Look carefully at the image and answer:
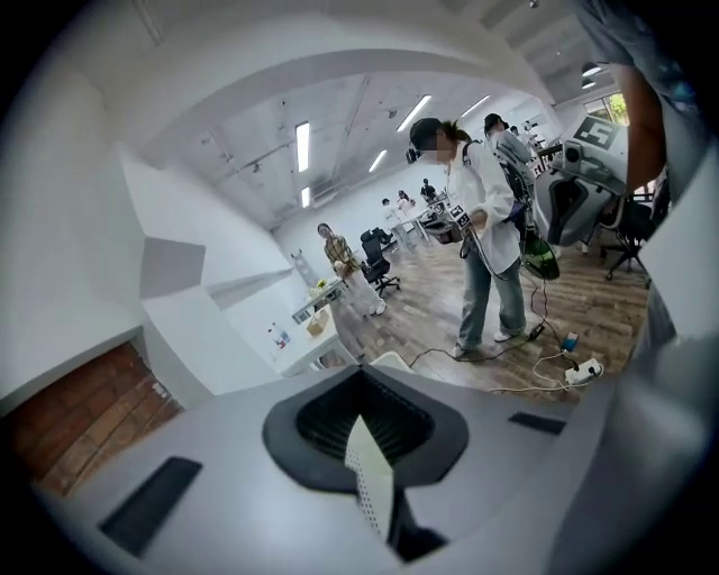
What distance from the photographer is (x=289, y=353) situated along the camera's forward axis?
4.112ft

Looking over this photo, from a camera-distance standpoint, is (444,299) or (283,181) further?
(283,181)

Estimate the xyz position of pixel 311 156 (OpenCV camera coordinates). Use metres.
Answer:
(-1.044, -2.824, 3.129)

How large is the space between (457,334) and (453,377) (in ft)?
1.490

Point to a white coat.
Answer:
(501, 242)

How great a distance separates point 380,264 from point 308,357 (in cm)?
223.5

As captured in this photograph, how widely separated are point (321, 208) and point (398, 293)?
12.410 ft

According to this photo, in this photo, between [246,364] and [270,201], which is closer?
[246,364]

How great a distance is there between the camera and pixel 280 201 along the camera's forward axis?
405.7 centimetres

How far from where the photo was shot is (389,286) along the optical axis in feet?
11.066

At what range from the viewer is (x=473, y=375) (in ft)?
3.285

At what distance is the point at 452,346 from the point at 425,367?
0.305 metres

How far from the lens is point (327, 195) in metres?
4.885

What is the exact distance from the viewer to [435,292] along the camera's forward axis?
2219mm

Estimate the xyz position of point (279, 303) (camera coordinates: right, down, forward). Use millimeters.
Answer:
(-1196, 282, 2384)

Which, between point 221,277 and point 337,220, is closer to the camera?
point 221,277

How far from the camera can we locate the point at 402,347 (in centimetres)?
172.0

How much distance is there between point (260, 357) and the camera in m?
0.834
